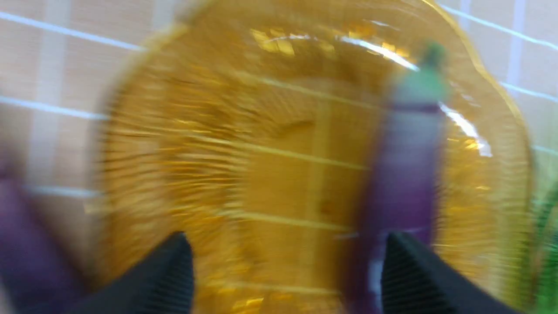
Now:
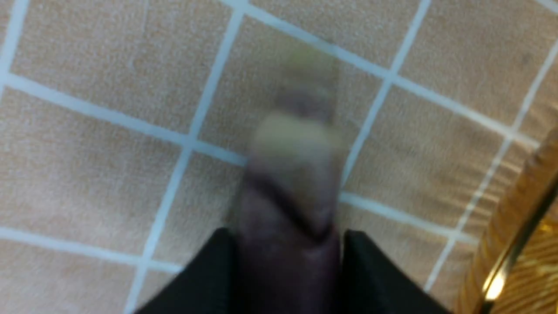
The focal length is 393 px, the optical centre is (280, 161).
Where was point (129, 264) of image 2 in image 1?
out of view
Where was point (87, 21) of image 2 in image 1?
out of view
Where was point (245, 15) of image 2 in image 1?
out of view
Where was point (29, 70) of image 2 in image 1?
out of view
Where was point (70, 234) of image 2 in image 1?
out of view
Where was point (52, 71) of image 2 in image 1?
out of view
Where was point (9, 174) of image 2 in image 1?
out of view
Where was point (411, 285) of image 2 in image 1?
on the gripper
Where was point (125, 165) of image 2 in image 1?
out of view
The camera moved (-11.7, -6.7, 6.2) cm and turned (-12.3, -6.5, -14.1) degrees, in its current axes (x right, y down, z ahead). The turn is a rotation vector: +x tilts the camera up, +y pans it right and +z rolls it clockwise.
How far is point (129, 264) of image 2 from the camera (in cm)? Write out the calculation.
Match in image 1: out of view, so can't triangulate
Depth: about 12.2 cm
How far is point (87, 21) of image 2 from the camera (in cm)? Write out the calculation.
Match in image 1: out of view, so can't triangulate
Depth: about 10.2 cm
